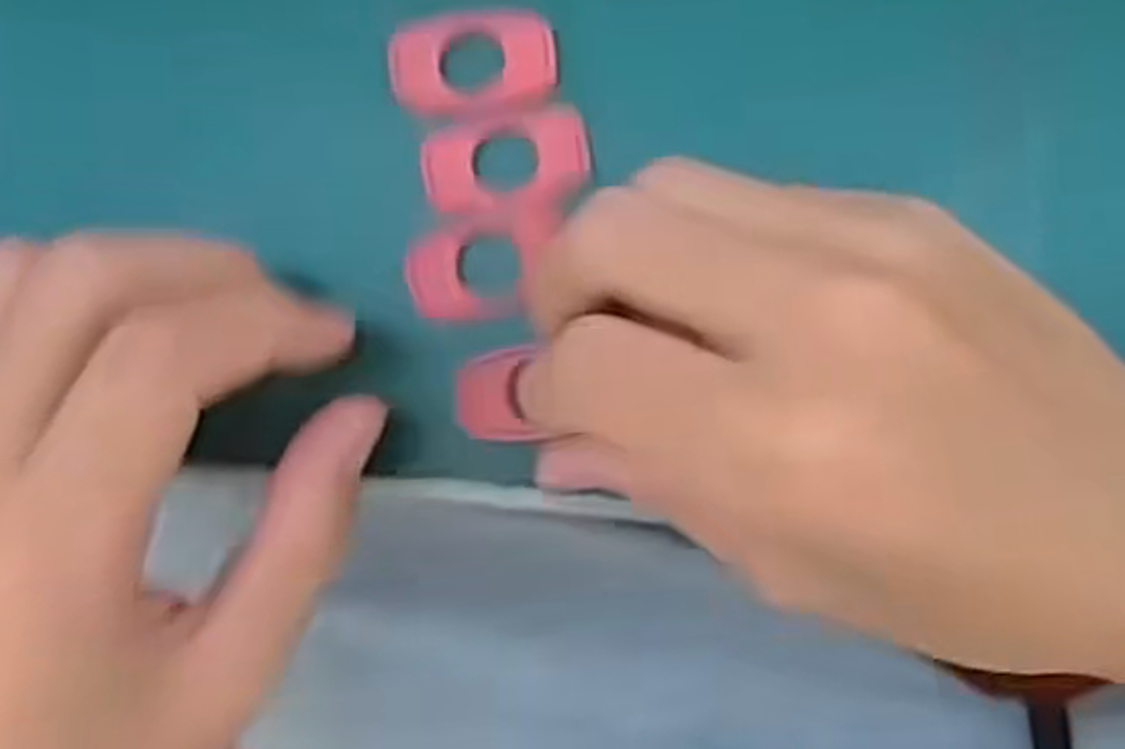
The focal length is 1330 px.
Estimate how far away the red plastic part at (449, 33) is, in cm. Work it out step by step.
Edges: (388, 71), (557, 55)
Actual size ~ 3.3 cm
Size in the image = sqrt((557 - 388)**2 + (71 - 55)**2) = 170 px
Depth = focal length * actual size / size in the image = 1330 * 3.3 / 170 = 25.8 cm
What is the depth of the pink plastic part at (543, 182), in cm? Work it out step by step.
Edges: (422, 180), (589, 147)
Actual size ~ 3.3 cm
Size in the image = sqrt((589 - 422)**2 + (180 - 147)**2) = 170 px
Depth = focal length * actual size / size in the image = 1330 * 3.3 / 170 = 25.8 cm
